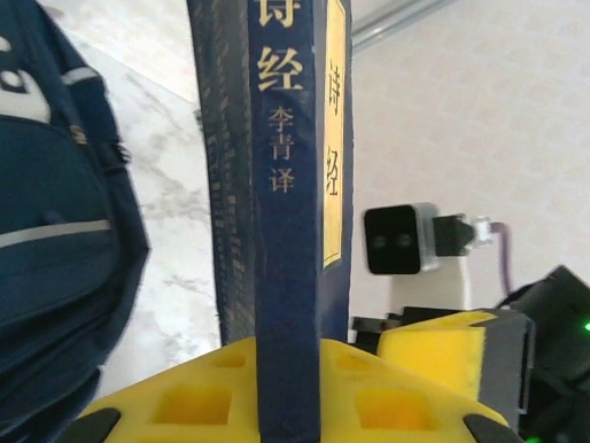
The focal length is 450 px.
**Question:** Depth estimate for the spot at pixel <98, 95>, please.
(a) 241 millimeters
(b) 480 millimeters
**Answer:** (b) 480 millimeters

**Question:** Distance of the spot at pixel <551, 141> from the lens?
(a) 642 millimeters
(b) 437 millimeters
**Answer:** (a) 642 millimeters

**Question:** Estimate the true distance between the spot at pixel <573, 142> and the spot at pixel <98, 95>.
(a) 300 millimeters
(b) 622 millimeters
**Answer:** (b) 622 millimeters

